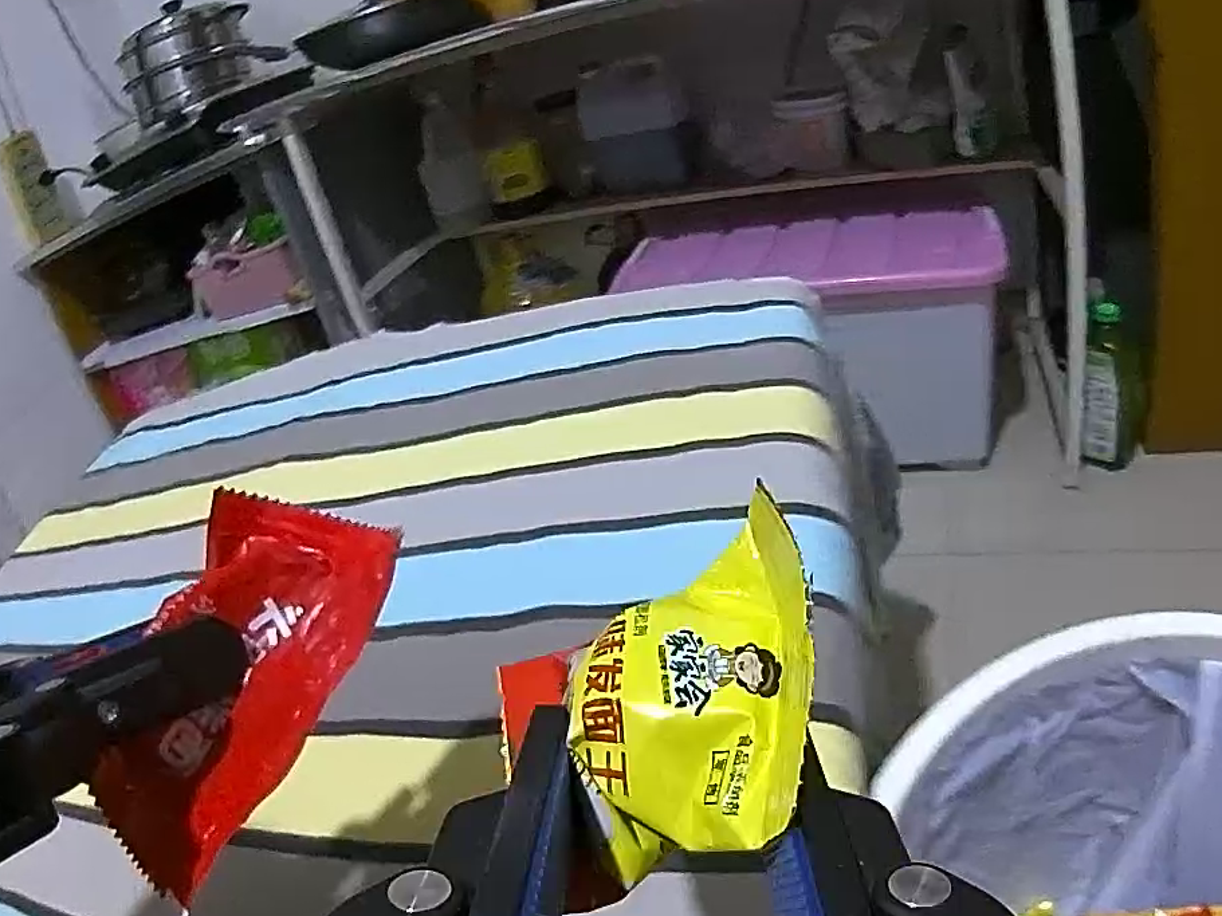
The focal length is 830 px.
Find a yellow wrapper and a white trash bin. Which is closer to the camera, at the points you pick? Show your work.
Yellow wrapper: pixel (690, 700), depth ≈ 10.1 cm
White trash bin: pixel (1174, 718), depth ≈ 29.0 cm
Comparison: 10.1 < 29.0
Answer: yellow wrapper
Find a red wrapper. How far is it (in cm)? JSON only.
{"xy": [295, 578], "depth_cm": 16.2}
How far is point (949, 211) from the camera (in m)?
1.082
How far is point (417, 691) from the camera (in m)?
0.295
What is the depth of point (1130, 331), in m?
0.966
